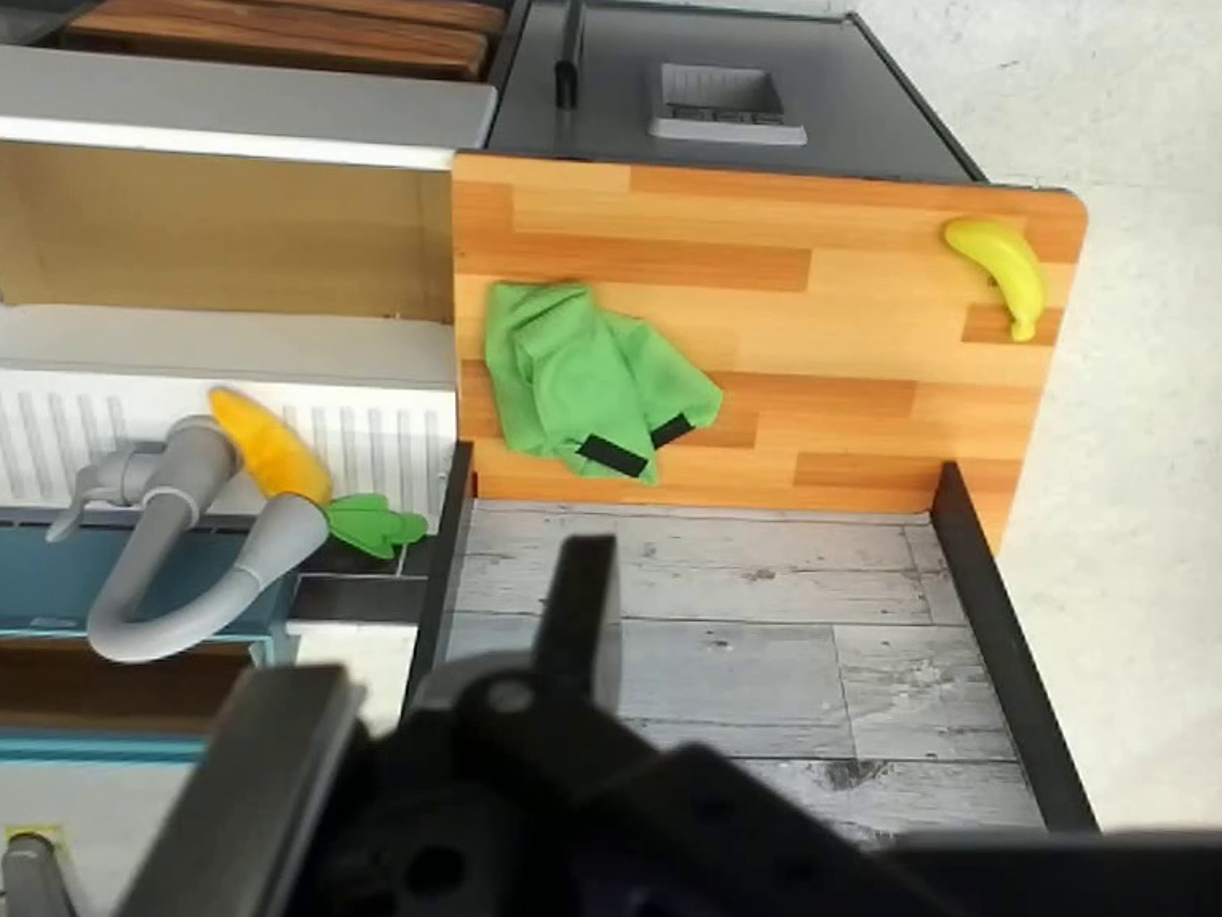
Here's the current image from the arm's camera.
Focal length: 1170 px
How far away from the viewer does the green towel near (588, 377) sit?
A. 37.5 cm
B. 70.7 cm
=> B
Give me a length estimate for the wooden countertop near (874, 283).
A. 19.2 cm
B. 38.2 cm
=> B
